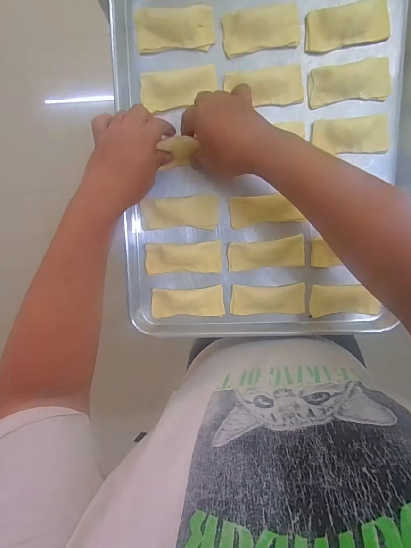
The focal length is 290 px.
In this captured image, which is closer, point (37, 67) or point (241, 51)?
point (241, 51)

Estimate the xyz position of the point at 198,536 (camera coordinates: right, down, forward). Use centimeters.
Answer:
(-0.5, 17.2, 19.3)

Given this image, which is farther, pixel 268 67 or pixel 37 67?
pixel 37 67

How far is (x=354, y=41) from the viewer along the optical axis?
397mm

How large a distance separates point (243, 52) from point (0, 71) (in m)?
2.17

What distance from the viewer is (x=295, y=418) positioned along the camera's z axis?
28.2cm

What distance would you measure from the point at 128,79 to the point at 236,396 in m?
0.44

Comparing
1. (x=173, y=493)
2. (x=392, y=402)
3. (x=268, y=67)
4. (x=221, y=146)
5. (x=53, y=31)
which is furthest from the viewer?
(x=53, y=31)

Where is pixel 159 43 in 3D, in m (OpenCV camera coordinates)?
(-0.062, -0.311, 0.397)

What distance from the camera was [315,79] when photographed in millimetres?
403

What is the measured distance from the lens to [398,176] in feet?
1.38

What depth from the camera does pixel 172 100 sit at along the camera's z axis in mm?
409

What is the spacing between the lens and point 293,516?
19.7cm

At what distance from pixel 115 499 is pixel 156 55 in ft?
1.67

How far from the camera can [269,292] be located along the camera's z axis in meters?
0.44

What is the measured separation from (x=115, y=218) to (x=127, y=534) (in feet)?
0.95

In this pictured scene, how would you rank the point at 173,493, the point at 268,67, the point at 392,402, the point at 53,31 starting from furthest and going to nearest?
the point at 53,31 → the point at 268,67 → the point at 392,402 → the point at 173,493

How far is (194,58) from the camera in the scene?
405 mm

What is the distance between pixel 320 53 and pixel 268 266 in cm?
29.9

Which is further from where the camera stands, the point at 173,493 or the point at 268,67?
the point at 268,67

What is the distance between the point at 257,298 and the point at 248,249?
2.94 inches

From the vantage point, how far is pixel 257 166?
1.045 feet

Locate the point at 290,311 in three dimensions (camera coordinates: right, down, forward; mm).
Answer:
(127, 57, 440)
